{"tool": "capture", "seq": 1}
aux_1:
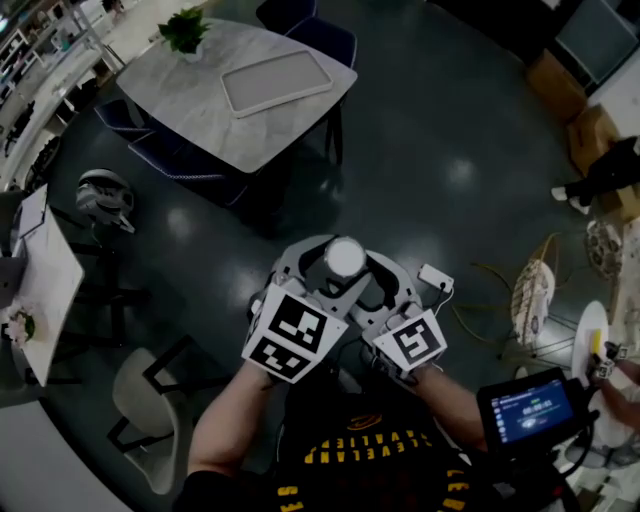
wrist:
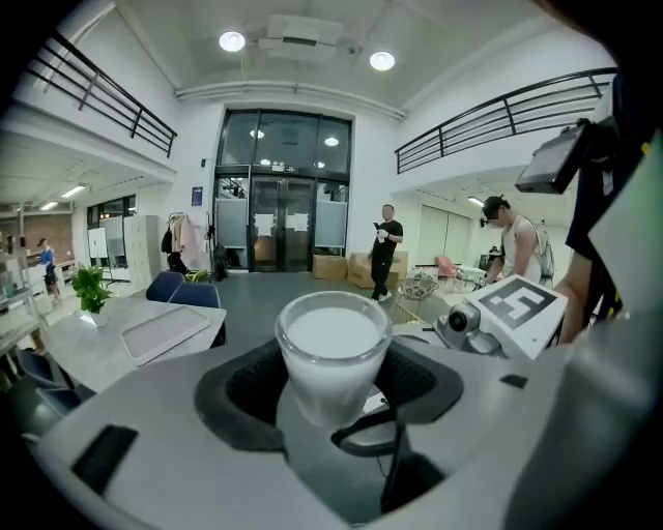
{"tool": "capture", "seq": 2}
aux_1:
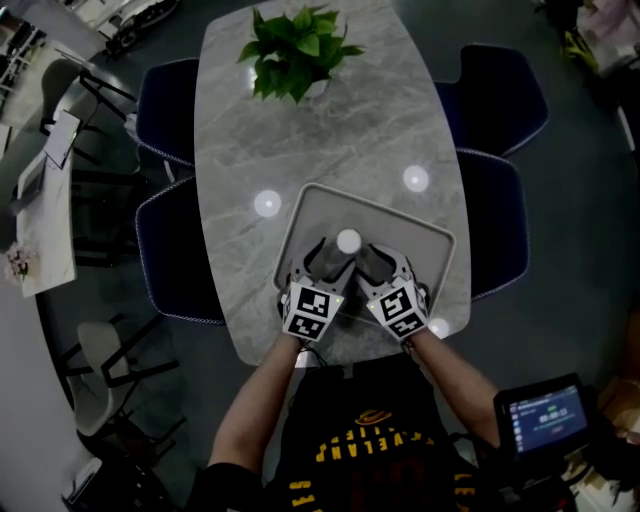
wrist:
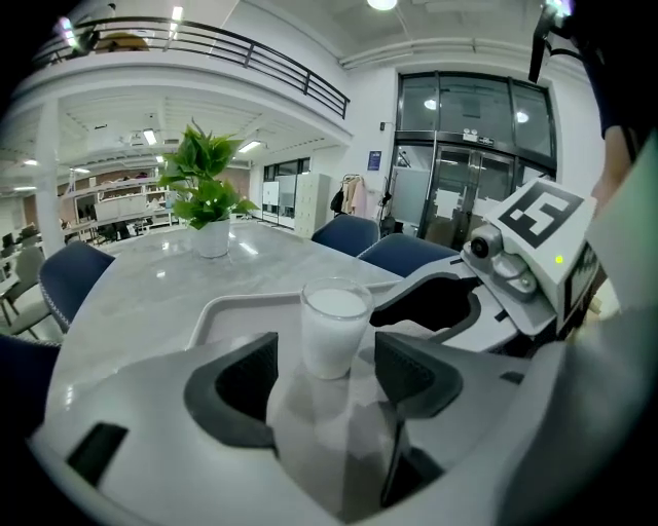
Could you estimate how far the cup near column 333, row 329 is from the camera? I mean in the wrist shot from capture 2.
0.4 ft
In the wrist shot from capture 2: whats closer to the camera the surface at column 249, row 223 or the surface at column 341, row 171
the surface at column 249, row 223
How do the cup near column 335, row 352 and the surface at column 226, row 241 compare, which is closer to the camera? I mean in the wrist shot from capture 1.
the cup near column 335, row 352
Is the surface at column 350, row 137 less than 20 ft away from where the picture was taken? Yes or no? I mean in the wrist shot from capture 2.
yes
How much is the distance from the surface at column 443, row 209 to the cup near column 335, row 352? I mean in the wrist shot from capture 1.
21.2 ft
